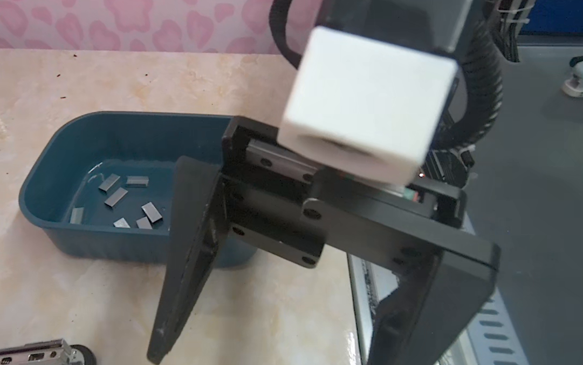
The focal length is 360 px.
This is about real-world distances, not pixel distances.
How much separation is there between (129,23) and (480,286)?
2.357ft

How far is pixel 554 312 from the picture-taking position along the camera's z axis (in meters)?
0.363

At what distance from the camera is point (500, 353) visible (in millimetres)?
331

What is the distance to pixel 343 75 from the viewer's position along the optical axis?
0.263 ft

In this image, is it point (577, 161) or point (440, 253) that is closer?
point (440, 253)

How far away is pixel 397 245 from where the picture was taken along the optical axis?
0.151 m

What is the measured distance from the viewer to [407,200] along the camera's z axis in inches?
5.88

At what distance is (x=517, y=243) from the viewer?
16.35 inches

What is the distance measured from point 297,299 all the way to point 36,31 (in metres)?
0.706

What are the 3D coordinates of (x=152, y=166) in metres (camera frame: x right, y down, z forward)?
(-0.177, -0.019, 0.434)

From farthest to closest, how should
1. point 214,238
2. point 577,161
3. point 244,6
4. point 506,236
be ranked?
point 244,6
point 577,161
point 506,236
point 214,238

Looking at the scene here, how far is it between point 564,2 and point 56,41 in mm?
903

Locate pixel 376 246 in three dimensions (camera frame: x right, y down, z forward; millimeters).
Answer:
(33, 25, 158)

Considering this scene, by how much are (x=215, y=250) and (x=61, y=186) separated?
0.286m

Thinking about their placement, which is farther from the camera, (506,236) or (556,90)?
(556,90)

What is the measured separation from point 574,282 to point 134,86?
0.589 meters

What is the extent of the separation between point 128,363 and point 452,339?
0.257 meters

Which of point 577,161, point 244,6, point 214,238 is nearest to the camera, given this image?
point 214,238

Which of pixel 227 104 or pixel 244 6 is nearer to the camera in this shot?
pixel 227 104

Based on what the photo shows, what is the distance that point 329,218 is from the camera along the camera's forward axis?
0.499ft

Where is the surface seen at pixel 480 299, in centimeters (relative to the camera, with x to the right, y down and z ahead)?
(6.2, 3.8, 13.6)

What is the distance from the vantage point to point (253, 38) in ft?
2.317

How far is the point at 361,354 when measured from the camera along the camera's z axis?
31.5 centimetres
